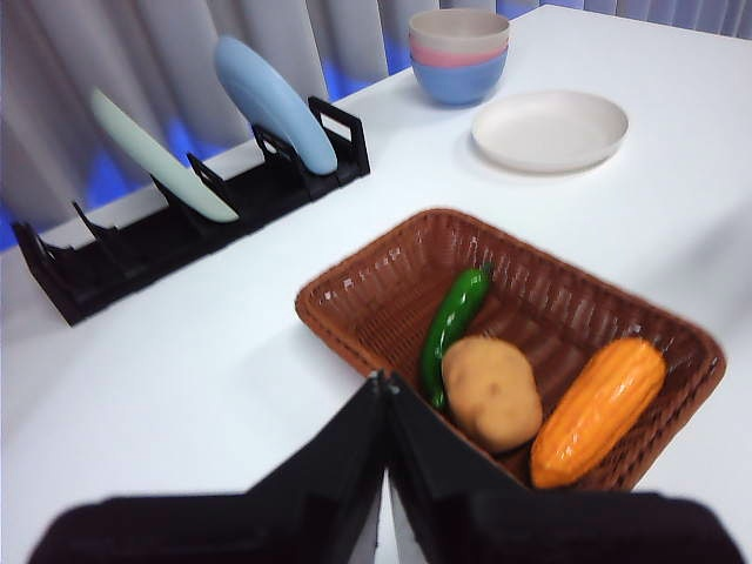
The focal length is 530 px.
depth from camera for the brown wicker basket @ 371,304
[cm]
It's about 49.9 centimetres away.
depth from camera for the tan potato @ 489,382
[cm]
It's about 36.1 centimetres away.
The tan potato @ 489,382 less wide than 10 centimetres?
Yes
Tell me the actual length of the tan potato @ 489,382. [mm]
Probably 85 millimetres.
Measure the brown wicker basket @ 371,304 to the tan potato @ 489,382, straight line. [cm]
Estimated: 16.8 centimetres.
